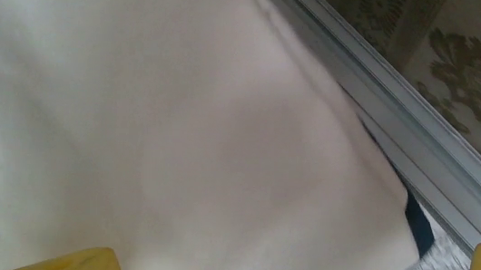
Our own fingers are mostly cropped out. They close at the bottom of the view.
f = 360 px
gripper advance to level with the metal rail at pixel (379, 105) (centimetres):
16.1
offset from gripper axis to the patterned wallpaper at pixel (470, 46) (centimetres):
right by 8.4 and up by 3.6
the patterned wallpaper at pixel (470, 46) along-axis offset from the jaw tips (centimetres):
9.5
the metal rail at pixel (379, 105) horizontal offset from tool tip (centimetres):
right by 6.2
